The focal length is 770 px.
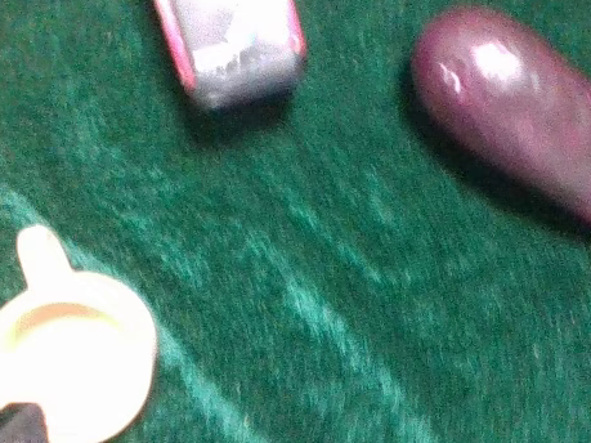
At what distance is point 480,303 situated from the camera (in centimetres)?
31.4

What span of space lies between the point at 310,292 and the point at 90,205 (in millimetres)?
89

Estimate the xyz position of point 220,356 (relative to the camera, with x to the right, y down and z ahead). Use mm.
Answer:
(-29, 53, 303)

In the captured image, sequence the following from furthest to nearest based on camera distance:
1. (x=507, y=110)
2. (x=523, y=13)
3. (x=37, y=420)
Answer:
(x=523, y=13), (x=507, y=110), (x=37, y=420)

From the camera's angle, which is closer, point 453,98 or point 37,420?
point 37,420

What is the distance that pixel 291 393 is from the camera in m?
0.309

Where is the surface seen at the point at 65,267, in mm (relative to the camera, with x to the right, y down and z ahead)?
(-82, 16, 279)

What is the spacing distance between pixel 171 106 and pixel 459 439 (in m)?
0.178

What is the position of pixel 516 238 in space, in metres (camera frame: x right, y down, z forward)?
(0.090, 0.007, 0.312)

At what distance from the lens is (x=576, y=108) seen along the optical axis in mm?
261

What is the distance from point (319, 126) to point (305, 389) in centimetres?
10.5

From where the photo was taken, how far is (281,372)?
0.307 metres

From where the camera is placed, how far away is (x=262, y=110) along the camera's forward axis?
0.291 metres

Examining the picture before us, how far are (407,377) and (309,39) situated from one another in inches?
5.49

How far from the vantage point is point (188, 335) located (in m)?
0.300

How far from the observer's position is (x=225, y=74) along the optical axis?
9.62 inches

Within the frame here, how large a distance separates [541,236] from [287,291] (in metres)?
0.106

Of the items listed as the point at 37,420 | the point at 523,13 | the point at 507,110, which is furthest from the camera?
the point at 523,13

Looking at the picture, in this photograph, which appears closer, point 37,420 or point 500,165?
point 37,420

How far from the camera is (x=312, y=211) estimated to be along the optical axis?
299mm

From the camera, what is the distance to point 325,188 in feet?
0.977

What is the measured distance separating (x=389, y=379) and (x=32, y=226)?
150mm

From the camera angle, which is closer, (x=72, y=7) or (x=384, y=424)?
(x=72, y=7)
